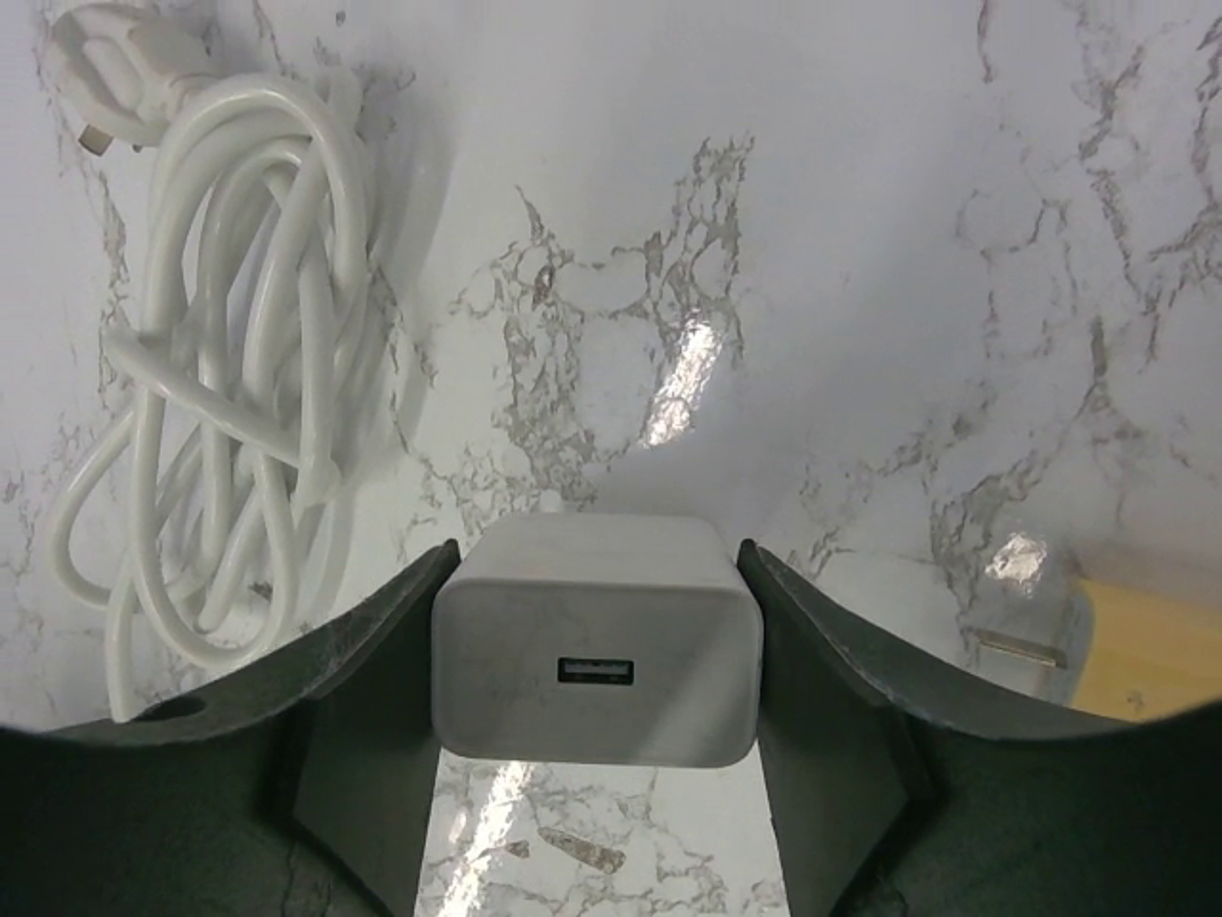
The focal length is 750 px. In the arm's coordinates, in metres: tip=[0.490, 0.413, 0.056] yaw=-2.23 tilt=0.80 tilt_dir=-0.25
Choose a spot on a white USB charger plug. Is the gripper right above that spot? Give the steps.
White USB charger plug: pixel (596, 640)
Spot straight below the gripper: (597, 564)
Error right in the image ~ 0.011 m
Error up in the image ~ -0.004 m
Image right, in the arm's axes = (cos(yaw), sin(yaw)) = (cos(-2.23), sin(-2.23)) = (-0.612, -0.790)
Image up, in the arm's axes = (-sin(yaw), cos(yaw)) = (0.790, -0.612)
Move = error right * image right + error up * image up = 0.011 * (-0.612, -0.790) + (-0.004) * (0.790, -0.612) = (-0.010, -0.006) m
New position = tip + move = (0.490, 0.413) + (-0.010, -0.006) = (0.480, 0.407) m
Distance to move = sqrt((-0.010)**2 + (-0.006)**2) = 0.012 m
Lined up (within 0.02 m)? 0.012 < 0.02, so yes
